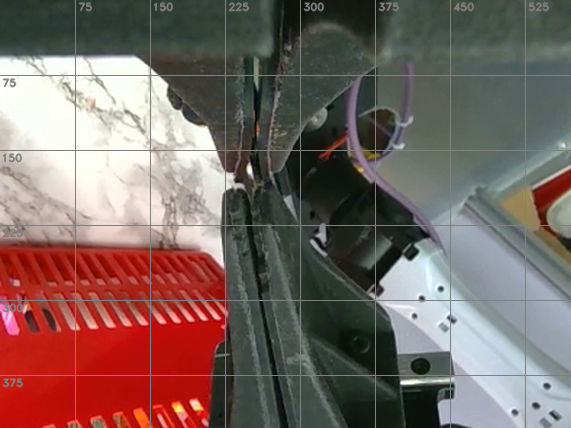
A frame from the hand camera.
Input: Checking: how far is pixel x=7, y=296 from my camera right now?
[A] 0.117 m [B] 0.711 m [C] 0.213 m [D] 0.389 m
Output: D
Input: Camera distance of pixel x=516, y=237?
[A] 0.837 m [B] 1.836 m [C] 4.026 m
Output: A
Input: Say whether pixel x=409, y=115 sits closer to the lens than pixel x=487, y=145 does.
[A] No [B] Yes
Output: B
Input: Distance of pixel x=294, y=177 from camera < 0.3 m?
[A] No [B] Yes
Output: A
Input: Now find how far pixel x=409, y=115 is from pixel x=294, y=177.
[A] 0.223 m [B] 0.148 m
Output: B
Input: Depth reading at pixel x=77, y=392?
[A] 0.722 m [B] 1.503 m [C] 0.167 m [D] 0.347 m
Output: D
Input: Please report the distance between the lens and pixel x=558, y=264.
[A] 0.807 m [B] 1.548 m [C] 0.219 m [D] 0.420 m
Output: A
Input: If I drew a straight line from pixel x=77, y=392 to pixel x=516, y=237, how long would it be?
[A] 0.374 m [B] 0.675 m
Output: B
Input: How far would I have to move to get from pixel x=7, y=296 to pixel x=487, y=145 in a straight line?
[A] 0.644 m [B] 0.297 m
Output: A
